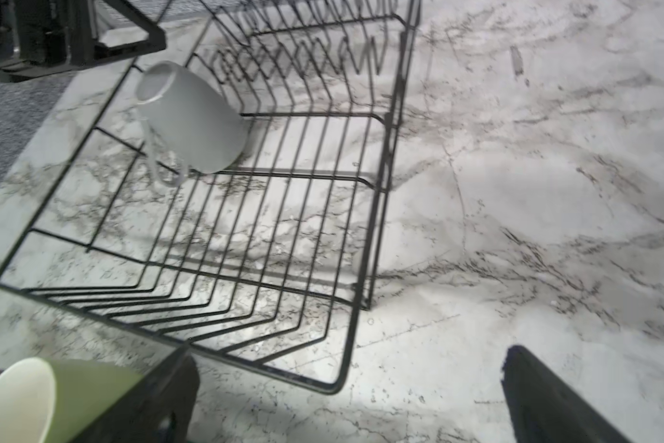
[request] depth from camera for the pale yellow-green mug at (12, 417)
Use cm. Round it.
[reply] 25
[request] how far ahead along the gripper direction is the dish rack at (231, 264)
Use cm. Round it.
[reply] 22
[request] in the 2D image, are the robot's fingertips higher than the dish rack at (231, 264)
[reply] no
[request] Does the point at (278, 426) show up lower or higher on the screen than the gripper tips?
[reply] lower
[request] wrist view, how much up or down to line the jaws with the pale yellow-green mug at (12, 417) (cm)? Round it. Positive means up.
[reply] -18
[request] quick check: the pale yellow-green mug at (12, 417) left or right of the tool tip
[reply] left
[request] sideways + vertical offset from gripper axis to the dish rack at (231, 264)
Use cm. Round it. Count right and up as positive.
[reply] (-13, -15)
